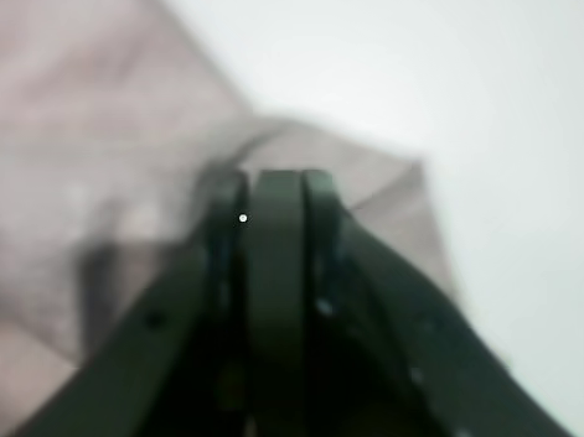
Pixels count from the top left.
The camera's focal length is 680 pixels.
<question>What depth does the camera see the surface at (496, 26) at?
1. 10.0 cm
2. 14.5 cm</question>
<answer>2</answer>
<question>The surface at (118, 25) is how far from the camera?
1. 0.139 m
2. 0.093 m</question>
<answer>1</answer>
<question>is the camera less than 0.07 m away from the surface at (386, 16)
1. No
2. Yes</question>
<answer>1</answer>
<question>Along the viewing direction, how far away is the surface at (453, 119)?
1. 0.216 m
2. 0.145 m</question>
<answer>2</answer>
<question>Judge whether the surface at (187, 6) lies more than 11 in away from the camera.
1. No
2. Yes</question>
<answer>1</answer>
